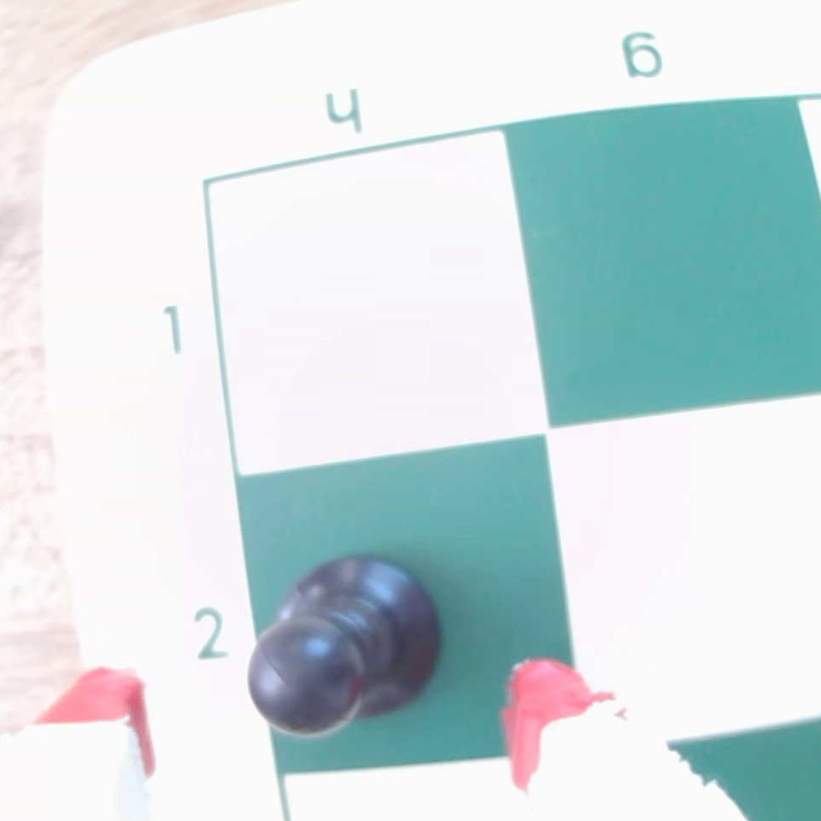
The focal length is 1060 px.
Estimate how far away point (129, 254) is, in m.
0.129
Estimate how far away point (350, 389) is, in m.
0.124
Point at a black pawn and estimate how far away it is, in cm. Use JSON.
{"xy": [343, 661], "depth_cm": 9.8}
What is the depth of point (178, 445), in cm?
12.8
